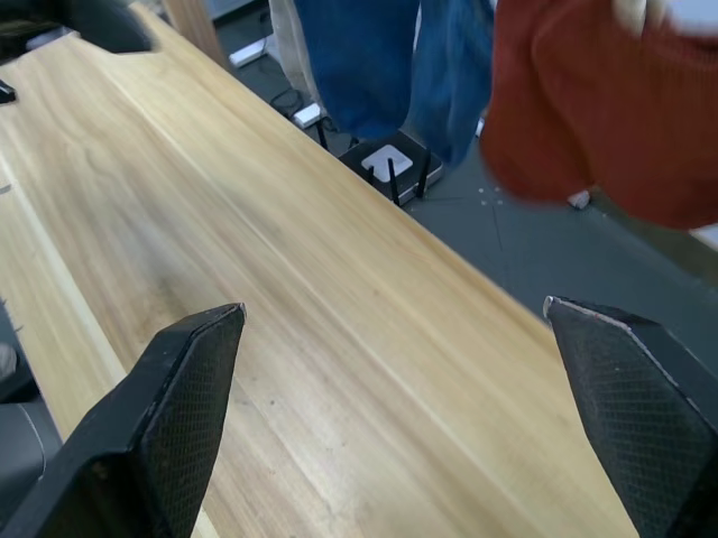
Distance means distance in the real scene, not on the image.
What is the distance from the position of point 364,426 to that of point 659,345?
23.6 centimetres

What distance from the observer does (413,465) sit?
0.268 meters

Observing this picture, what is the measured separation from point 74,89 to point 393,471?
533 mm

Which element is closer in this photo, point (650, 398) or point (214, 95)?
point (650, 398)

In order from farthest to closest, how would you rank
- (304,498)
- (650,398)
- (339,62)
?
(339,62) → (304,498) → (650,398)

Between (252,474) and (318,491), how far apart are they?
0.141 ft

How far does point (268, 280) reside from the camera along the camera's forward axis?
34.7 centimetres

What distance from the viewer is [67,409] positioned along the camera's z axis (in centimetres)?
30.6

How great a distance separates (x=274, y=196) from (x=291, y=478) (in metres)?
0.232

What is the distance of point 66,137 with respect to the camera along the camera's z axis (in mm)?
455

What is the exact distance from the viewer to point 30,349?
13.12 inches

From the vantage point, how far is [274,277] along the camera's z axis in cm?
34.8

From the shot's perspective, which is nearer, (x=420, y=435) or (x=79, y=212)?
(x=420, y=435)

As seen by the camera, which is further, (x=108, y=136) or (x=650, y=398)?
(x=108, y=136)

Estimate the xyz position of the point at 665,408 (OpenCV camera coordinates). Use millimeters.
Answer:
(45, 21, 64)

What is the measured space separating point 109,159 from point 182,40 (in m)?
0.201

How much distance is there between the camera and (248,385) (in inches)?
11.96

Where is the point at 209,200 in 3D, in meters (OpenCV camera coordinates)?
(-0.136, -0.060, 0.395)

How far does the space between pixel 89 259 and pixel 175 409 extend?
369mm

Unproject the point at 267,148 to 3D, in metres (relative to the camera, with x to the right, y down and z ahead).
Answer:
(-0.089, -0.114, 0.424)

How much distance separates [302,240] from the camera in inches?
14.39

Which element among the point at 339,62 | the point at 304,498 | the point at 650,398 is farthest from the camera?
the point at 339,62

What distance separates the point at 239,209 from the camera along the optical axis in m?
0.387
